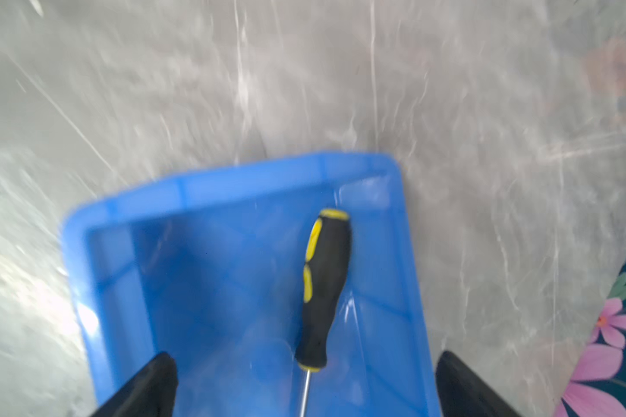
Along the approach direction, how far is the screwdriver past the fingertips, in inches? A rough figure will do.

That'd be 3 in.

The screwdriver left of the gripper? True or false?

false

